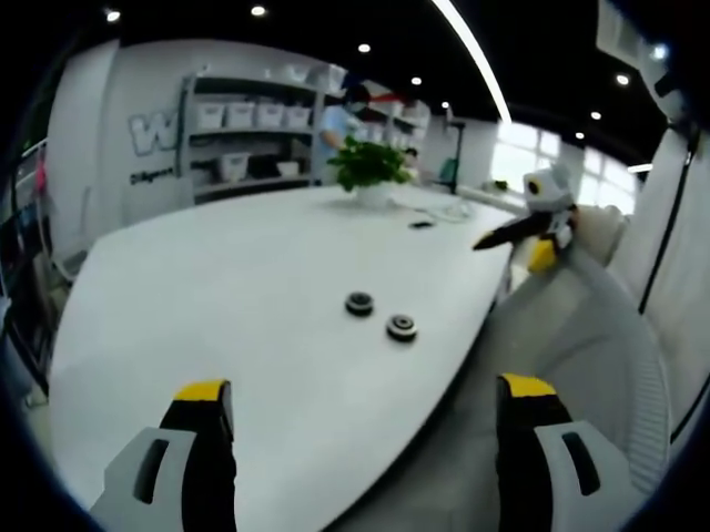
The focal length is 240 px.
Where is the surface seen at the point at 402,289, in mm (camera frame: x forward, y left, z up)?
(423, -74, -31)

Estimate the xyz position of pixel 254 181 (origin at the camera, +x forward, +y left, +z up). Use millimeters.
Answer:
(2067, 1066, 917)

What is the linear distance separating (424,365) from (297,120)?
2.56 metres

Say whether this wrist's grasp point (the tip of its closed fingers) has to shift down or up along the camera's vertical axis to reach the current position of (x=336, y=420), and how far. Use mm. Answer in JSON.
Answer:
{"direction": "down", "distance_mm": 85}

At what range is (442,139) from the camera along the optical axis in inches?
175.11

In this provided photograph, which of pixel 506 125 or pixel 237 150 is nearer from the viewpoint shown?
pixel 237 150

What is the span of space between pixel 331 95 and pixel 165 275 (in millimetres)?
2768

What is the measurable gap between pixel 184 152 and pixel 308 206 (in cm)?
167.5

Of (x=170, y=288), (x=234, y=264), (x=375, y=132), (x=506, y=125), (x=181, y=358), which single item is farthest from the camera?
(x=506, y=125)

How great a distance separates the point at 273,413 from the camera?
19.0 cm

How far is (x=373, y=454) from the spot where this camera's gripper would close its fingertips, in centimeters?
11.6

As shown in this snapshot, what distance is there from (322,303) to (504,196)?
4.09 metres

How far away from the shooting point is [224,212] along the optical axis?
0.81m

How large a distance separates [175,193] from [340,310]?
118.9 cm

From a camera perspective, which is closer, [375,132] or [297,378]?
[297,378]

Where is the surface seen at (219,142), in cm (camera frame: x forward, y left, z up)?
(199.5, 159.0, 146.0)

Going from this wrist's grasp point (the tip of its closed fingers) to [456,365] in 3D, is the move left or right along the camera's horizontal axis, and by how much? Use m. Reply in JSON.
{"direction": "right", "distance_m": 0.119}

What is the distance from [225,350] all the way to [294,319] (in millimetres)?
109

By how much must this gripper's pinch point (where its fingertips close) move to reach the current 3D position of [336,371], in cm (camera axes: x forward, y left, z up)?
(13.5, 3.1, -5.4)

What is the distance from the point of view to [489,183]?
3539 millimetres

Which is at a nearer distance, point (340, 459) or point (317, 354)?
point (340, 459)

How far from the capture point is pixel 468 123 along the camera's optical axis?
4.20m

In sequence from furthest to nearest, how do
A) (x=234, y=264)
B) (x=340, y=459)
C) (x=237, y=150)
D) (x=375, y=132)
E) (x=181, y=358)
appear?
(x=375, y=132) → (x=237, y=150) → (x=234, y=264) → (x=181, y=358) → (x=340, y=459)

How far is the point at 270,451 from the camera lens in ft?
0.50

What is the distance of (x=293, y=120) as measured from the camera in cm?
199.4

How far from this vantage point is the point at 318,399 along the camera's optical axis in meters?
0.21

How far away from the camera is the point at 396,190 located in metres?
1.59
